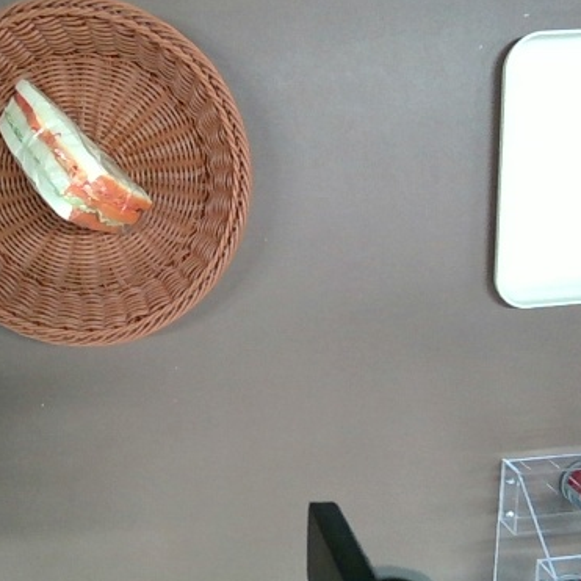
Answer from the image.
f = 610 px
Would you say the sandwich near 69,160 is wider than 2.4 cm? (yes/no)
yes
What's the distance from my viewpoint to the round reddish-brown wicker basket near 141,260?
0.574 m
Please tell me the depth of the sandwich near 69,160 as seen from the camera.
0.459 m
